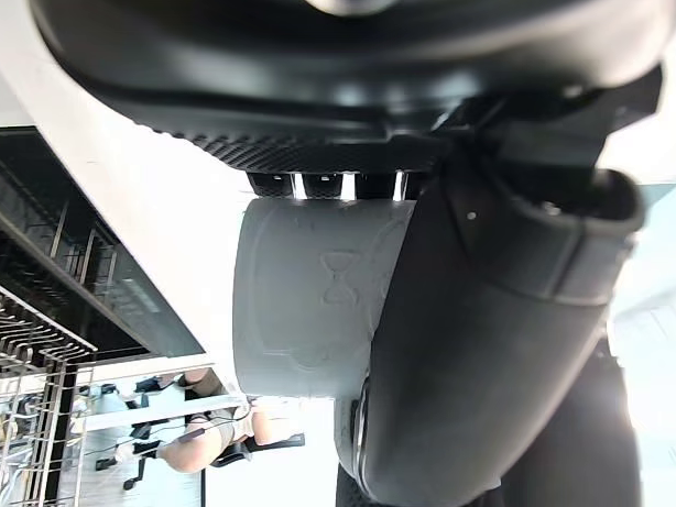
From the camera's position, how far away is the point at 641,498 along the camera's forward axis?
0.211 ft

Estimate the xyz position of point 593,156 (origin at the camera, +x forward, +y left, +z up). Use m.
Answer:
(0.050, -0.039, 0.015)

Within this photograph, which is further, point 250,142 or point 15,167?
point 15,167

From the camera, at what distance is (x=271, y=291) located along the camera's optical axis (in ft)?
0.27

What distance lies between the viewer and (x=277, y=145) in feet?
0.22

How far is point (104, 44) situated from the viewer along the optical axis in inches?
1.87

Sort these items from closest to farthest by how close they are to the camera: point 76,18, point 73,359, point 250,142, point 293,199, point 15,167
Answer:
point 76,18 → point 250,142 → point 293,199 → point 15,167 → point 73,359

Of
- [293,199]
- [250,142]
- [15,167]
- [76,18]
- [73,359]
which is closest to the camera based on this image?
[76,18]

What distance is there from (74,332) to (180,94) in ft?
2.34

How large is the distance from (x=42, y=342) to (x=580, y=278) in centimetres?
79.0

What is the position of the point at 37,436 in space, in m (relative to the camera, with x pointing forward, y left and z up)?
(0.570, 0.519, -0.317)

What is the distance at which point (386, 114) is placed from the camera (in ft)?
0.17

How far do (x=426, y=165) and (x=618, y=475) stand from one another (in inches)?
3.04

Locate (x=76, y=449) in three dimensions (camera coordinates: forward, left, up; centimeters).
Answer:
(60.1, 47.6, -35.8)

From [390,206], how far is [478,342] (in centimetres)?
4.4

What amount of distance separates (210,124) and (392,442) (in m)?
0.07

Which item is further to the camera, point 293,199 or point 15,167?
point 15,167

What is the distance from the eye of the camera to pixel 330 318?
3.12 inches

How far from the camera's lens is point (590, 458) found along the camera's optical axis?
65mm

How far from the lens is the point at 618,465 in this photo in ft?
0.21

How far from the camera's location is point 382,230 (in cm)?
8.1

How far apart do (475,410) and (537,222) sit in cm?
3.5
